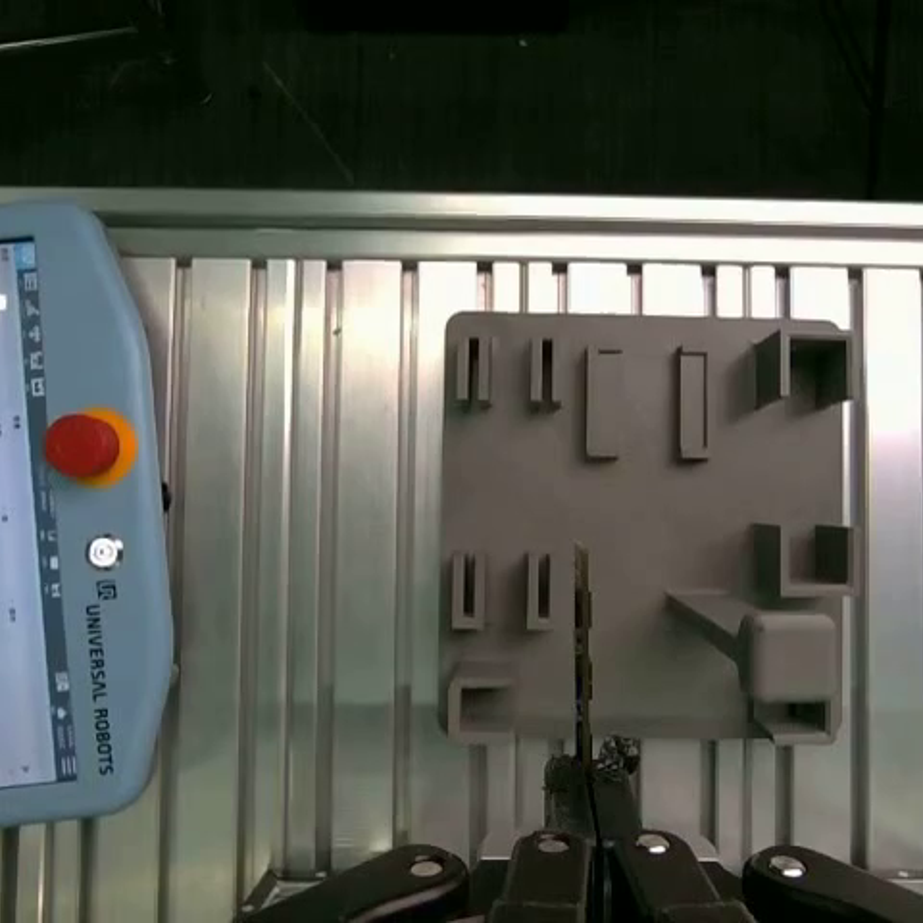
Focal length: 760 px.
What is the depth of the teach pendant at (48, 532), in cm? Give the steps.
Real size ≈ 29.1 cm
Endpoints: (48, 204), (48, 820)
Size in the image = 820 − 204 = 616 px
Depth = focal length × real size / size in the image = 760 × 29.1 / 616 = 35.9 cm
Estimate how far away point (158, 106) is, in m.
1.195
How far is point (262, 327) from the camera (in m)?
0.396
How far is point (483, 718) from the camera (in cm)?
36.3
